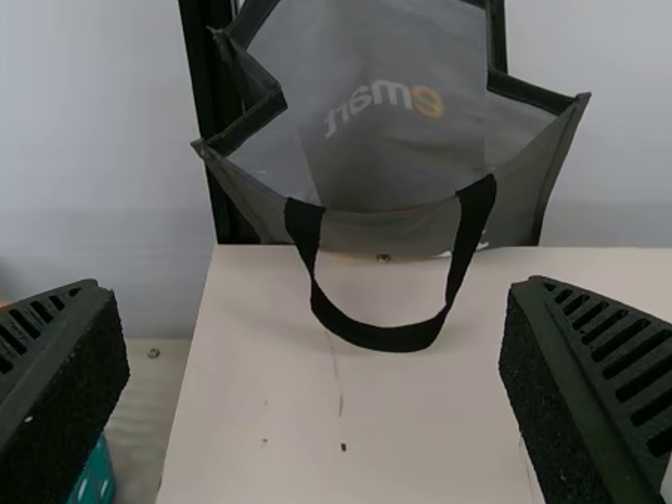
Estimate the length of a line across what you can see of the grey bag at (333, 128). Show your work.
True size ≈ 26.1 cm
Opposite edges: (235, 204), (503, 0)
Size in the image = √((503 - 235)² + (204 - 0)²) = 337 px
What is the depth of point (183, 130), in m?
0.69
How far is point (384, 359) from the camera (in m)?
0.49
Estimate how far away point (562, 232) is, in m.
0.83
